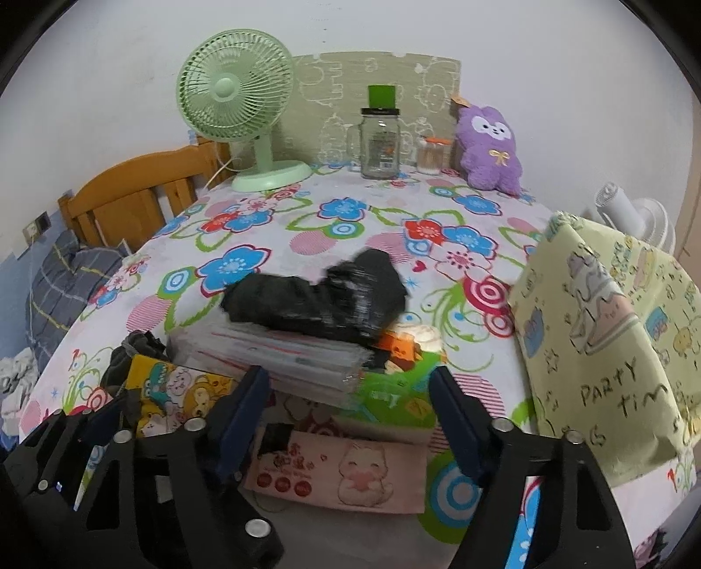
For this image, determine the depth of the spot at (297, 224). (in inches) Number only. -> 13.2
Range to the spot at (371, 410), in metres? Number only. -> 0.129
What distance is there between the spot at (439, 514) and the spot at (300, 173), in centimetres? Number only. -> 55.2
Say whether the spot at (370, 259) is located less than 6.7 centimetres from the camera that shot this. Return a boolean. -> false
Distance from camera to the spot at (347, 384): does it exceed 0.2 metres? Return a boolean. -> false
